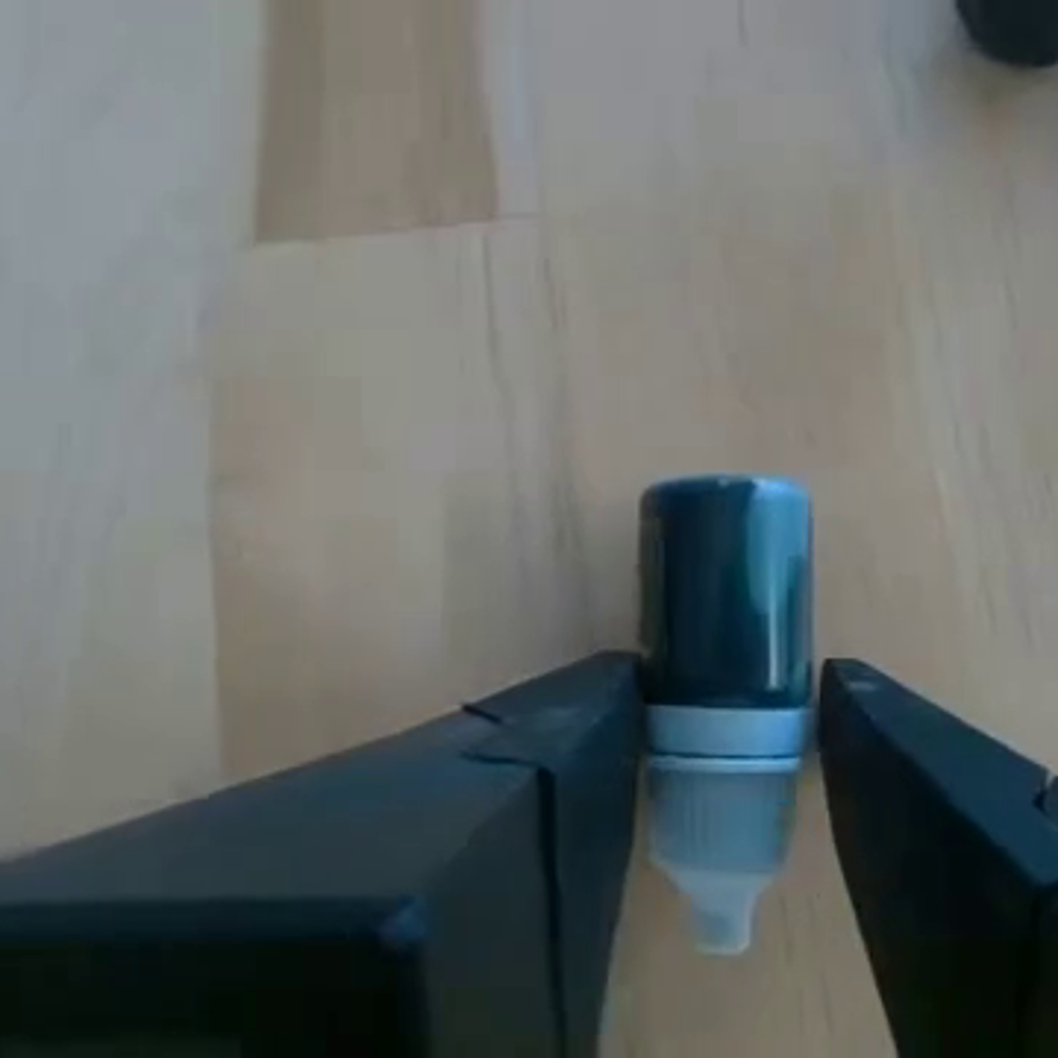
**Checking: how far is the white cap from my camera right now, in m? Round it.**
0.09

